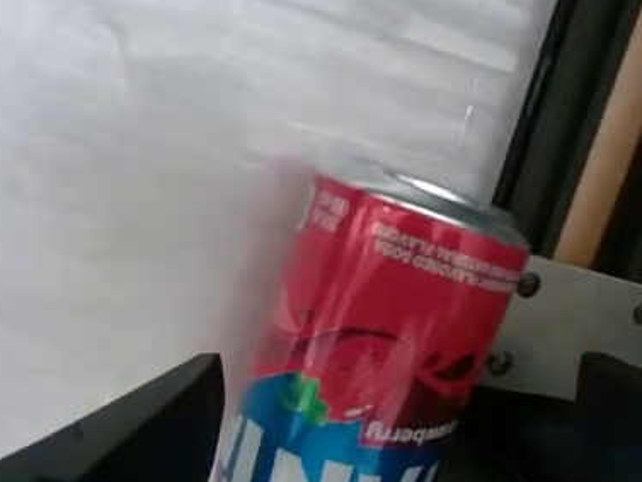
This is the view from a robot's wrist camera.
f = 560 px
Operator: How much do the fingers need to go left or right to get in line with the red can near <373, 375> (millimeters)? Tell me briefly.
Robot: My estimate is 6 millimeters to the left.
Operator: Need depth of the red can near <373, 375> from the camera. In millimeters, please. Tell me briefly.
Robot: 133 millimeters from the camera.
